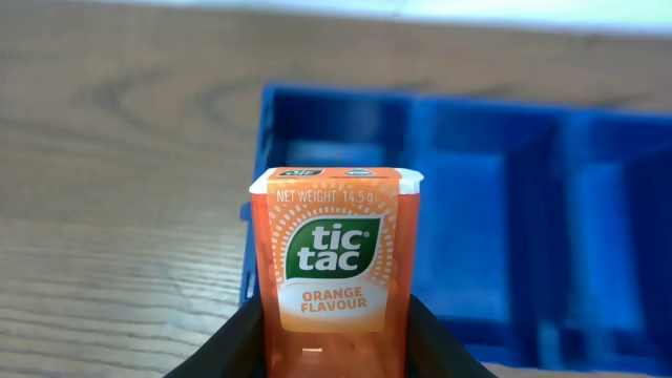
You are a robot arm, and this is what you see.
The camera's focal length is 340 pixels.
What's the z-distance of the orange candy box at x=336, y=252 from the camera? 6.7 cm
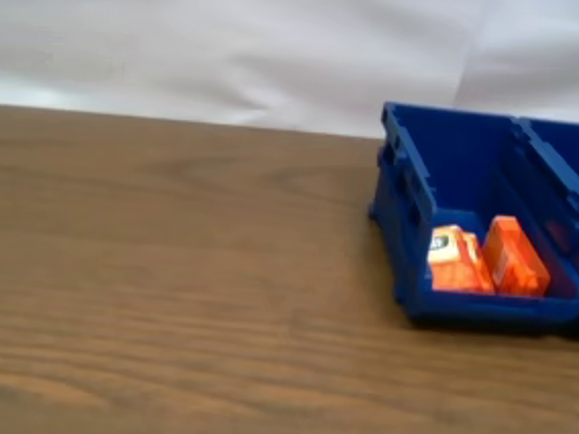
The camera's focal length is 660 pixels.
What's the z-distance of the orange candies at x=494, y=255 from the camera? 42.3 cm
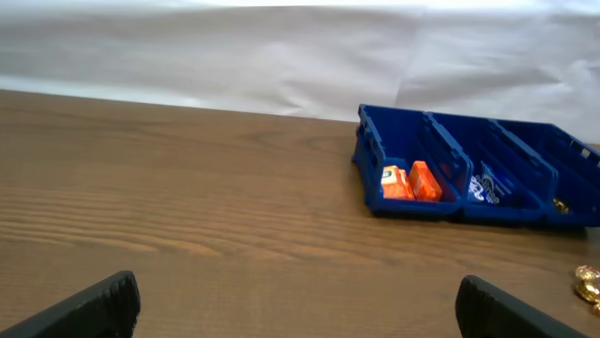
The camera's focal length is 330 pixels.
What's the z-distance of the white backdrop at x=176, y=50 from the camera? 55.5 cm
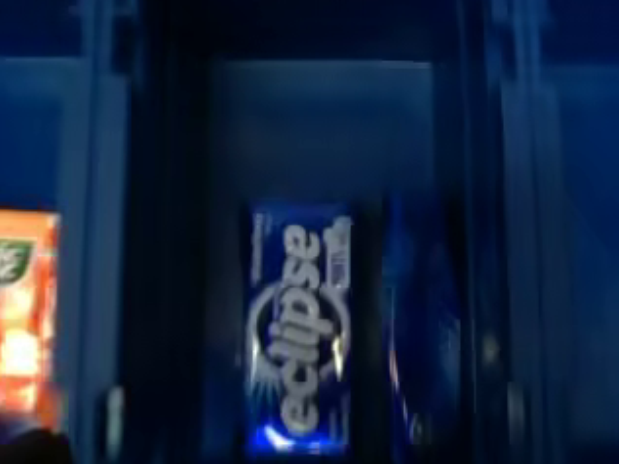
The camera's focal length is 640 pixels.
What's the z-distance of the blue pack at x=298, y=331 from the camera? 19.2 cm
